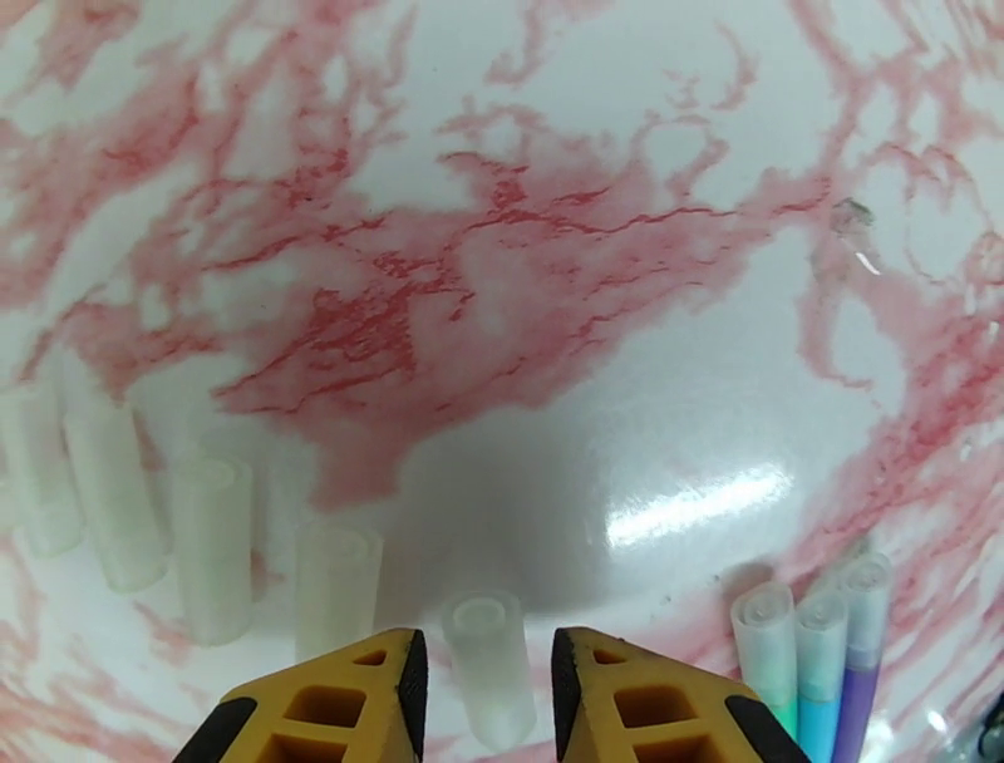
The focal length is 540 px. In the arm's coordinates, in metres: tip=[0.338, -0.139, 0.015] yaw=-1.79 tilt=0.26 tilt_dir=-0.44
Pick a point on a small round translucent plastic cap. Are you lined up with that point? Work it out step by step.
Small round translucent plastic cap: at (482, 624)
Spot straight below the gripper: (499, 616)
Error right in the image ~ -0.004 m
Error up in the image ~ -0.002 m
Image right, in the arm's axes = (cos(yaw), sin(yaw)) = (cos(-1.79), sin(-1.79)) = (-0.217, -0.976)
Image up, in the arm's axes = (-sin(yaw), cos(yaw)) = (0.976, -0.217)
Move = error right * image right + error up * image up = -0.004 * (-0.217, -0.976) + (-0.002) * (0.976, -0.217) = (-0.001, 0.004) m
Goal = tip + move = (0.338, -0.139) + (-0.001, 0.004) = (0.337, -0.135) m
Distance to move = sqrt((-0.001)**2 + 0.004**2) = 0.004 m
Lined up (within 0.02 m)? 0.004 < 0.02, so yes
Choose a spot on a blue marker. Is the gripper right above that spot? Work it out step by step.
Blue marker: at (821, 613)
Spot straight below the gripper: (499, 616)
Error right in the image ~ 0.082 m
Error up in the image ~ -0.011 m
Image right, in the arm's axes = (cos(yaw), sin(yaw)) = (cos(-1.79), sin(-1.79)) = (-0.217, -0.976)
Image up, in the arm's axes = (-sin(yaw), cos(yaw)) = (0.976, -0.217)
Move = error right * image right + error up * image up = 0.082 * (-0.217, -0.976) + (-0.011) * (0.976, -0.217) = (-0.029, -0.078) m
Goal = tip + move = (0.338, -0.139) + (-0.029, -0.078) = (0.309, -0.217) m
Distance to move = sqrt((-0.029)**2 + (-0.078)**2) = 0.083 m
Lined up (within 0.02 m)? 0.083 >= 0.02, so no
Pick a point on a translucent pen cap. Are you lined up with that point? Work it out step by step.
Translucent pen cap: at (866, 581)
Spot straight below the gripper: (499, 616)
Error right in the image ~ 0.100 m
Error up in the image ~ -0.007 m, after correcting for the viewing angle (in raw pixels, the point is above the landing spot)
Image right, in the arm's axes = (cos(yaw), sin(yaw)) = (cos(-1.79), sin(-1.79)) = (-0.217, -0.976)
Image up, in the arm's axes = (-sin(yaw), cos(yaw)) = (0.976, -0.217)
Move = error right * image right + error up * image up = 0.100 * (-0.217, -0.976) + (-0.007) * (0.976, -0.217) = (-0.029, -0.096) m
Goal = tip + move = (0.338, -0.139) + (-0.029, -0.096) = (0.309, -0.235) m
Distance to move = sqrt((-0.029)**2 + (-0.096)**2) = 0.100 m
Lined up (within 0.02 m)? 0.100 >= 0.02, so no
